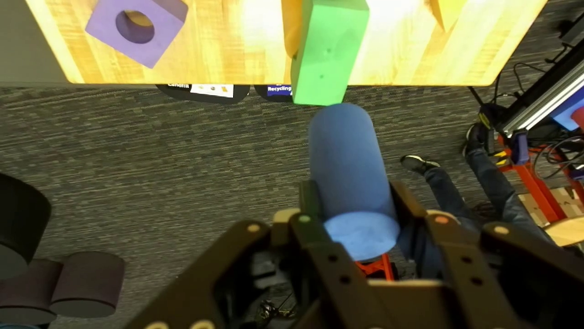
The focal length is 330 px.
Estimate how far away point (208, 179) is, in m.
2.507
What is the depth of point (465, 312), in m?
0.074
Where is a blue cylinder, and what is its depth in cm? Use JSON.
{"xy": [347, 168], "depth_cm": 15.5}
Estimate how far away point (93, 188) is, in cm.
250.8
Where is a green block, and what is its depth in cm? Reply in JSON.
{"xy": [335, 18], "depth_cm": 20.3}
